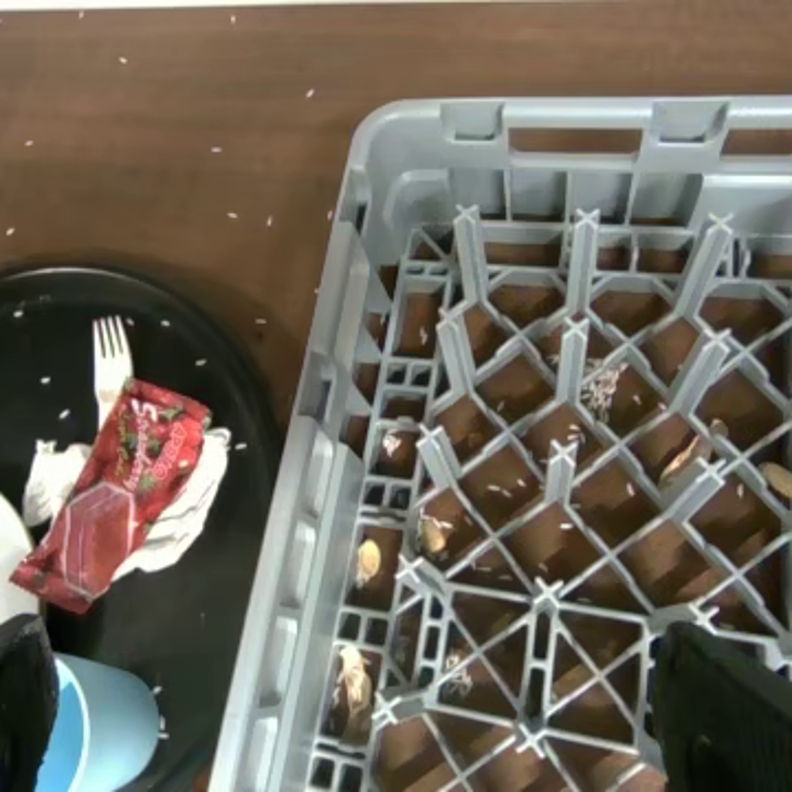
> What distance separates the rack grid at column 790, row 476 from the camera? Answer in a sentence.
The rack grid at column 790, row 476 sits 32.2 cm from the camera.
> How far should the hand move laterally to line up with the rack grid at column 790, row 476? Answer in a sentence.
The lateral move that lines the hand up with the rack grid at column 790, row 476 is 20.2 cm right.
